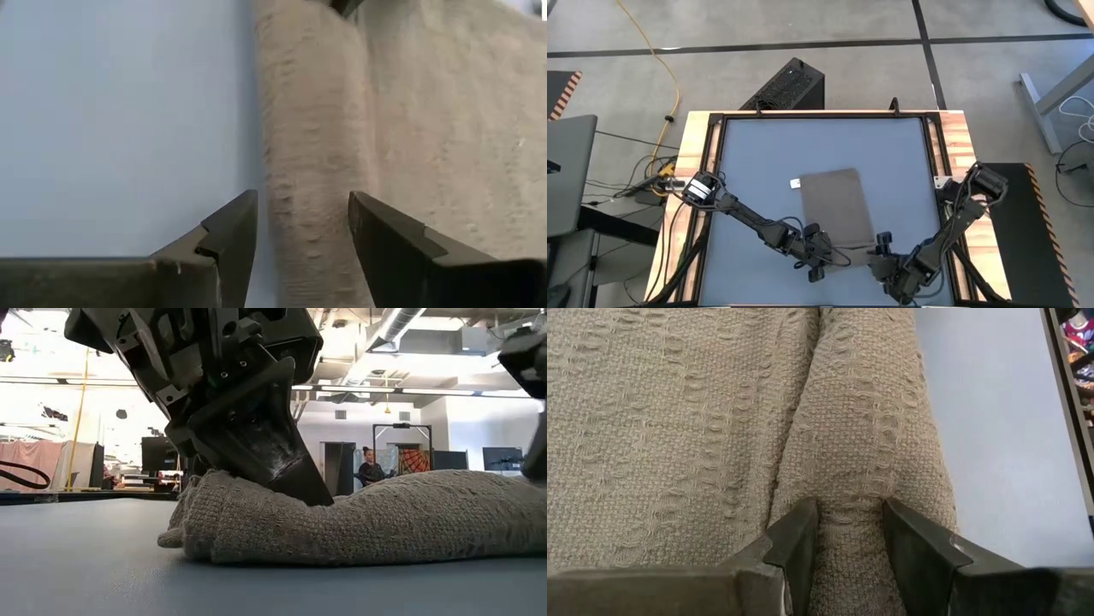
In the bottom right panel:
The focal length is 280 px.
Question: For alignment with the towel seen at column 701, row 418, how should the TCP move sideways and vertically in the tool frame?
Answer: left by 7.0 cm, up by 3.0 cm

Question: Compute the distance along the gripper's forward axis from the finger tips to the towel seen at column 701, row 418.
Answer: 3.8 cm

